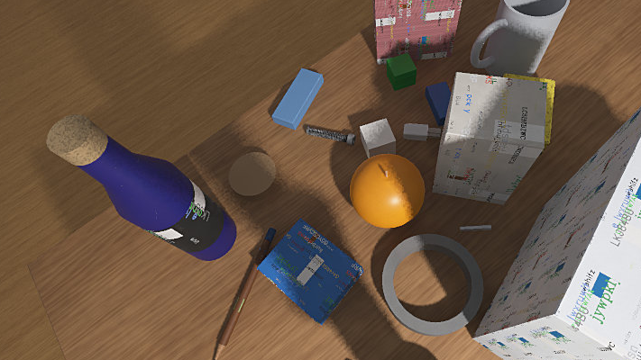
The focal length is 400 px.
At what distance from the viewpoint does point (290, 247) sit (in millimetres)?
424

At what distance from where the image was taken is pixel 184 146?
1.295 m

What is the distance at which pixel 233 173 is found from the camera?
1.588 ft

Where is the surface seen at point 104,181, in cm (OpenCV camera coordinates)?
(-15.7, 0.1, 29.8)

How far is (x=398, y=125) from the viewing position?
496 millimetres

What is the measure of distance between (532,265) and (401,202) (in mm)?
127

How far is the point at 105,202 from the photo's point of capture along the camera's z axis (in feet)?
4.111

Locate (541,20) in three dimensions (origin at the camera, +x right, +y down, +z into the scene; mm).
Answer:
(231, -167, 402)

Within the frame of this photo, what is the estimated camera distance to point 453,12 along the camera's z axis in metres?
0.458

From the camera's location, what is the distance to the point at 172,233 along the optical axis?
37.0 cm

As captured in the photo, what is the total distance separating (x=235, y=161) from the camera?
49.0cm

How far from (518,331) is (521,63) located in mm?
335

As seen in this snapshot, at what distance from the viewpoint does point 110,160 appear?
0.937ft

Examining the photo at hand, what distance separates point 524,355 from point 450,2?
0.370 meters

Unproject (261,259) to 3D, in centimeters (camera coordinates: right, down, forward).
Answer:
(-6.4, 8.8, 44.4)

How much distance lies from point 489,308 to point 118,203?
351 mm
